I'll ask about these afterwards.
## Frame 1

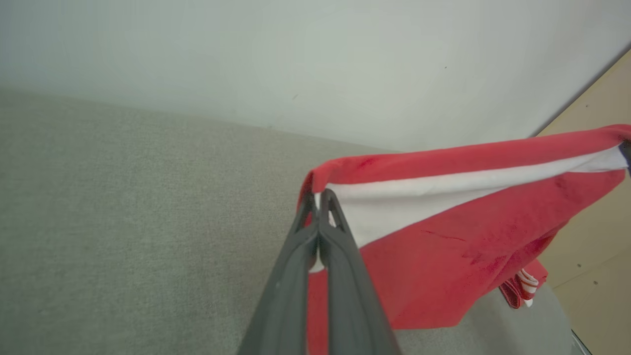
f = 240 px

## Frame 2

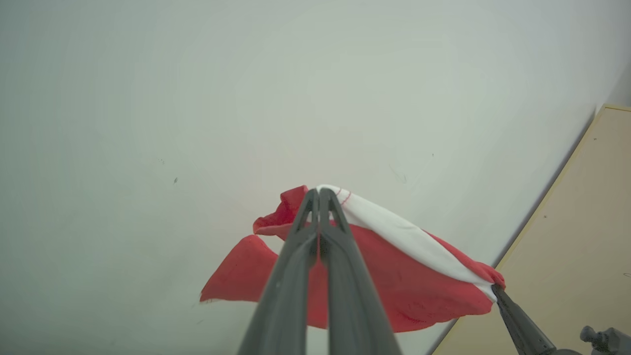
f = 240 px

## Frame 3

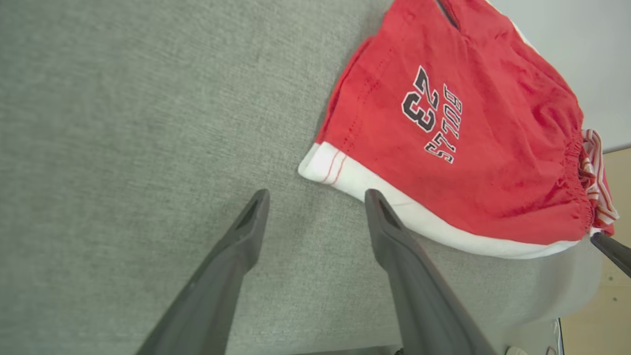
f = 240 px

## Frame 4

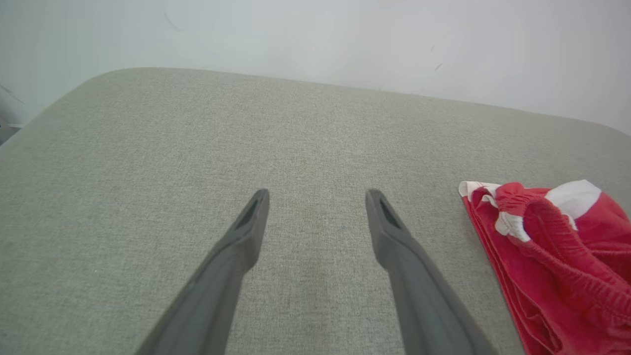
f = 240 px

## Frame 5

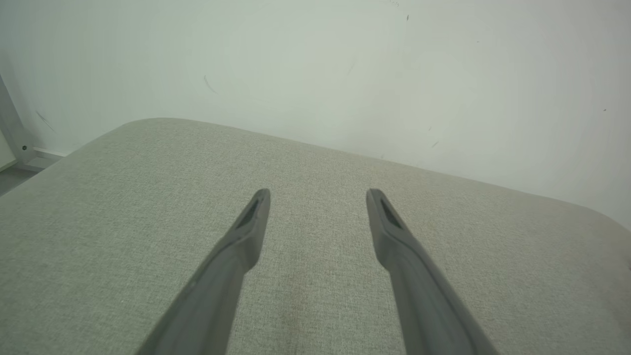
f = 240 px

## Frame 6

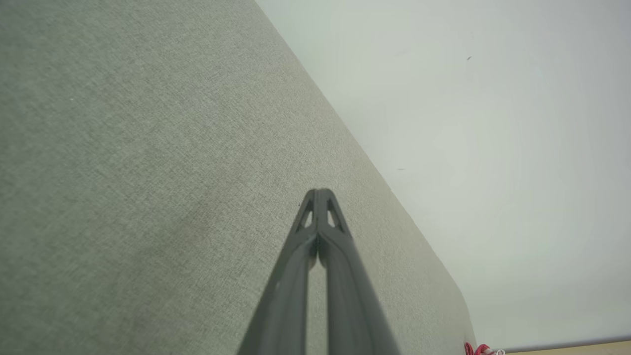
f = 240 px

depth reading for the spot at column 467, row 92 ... 50.0 cm
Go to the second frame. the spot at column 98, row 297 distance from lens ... 34.9 cm
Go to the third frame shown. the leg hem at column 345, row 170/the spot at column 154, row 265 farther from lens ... The leg hem at column 345, row 170
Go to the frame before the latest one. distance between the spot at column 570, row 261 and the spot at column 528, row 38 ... 44.0 cm
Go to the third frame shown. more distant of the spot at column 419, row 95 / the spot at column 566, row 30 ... The spot at column 566, row 30
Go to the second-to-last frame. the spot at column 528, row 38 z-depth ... 47.0 cm
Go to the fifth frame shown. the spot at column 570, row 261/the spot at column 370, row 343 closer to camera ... The spot at column 370, row 343
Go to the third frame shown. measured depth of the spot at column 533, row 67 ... 27.5 cm
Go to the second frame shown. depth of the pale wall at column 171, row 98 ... 32.1 cm
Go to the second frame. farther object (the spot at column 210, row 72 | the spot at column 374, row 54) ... The spot at column 374, row 54
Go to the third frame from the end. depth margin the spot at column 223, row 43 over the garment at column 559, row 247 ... 31.4 cm
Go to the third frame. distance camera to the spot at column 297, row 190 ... 12.1 cm
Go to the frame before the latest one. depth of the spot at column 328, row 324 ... 18.4 cm
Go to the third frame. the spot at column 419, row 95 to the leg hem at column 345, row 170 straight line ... 8.0 cm
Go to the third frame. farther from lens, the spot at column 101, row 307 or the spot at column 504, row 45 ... The spot at column 504, row 45
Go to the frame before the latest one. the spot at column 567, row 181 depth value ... 65.1 cm
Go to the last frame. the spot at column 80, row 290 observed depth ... 9.7 cm
